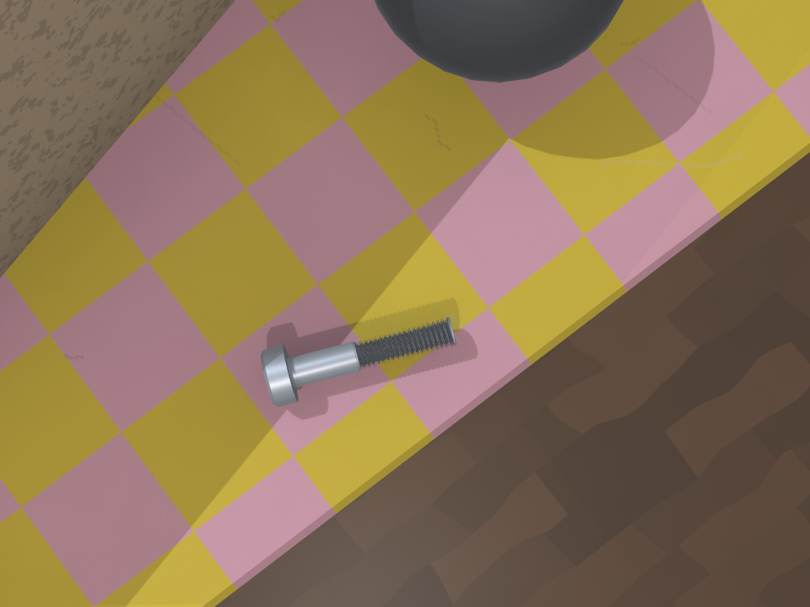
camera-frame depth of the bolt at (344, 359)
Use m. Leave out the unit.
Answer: 0.307
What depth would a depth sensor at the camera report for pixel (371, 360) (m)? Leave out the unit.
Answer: 0.309
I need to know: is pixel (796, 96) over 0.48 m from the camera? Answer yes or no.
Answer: No
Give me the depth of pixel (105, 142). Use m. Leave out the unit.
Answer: 0.318
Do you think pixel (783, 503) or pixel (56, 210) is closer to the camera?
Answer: pixel (56, 210)
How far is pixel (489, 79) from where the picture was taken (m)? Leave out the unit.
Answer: 0.294
